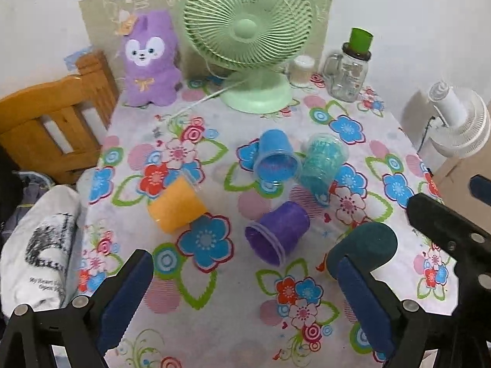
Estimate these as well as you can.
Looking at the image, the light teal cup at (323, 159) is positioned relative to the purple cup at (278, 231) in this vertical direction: up.
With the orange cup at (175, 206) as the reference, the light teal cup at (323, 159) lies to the right in the picture.
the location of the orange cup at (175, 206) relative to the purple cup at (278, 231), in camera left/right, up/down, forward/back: 13.6cm to the left, 2.8cm up and 2.9cm forward
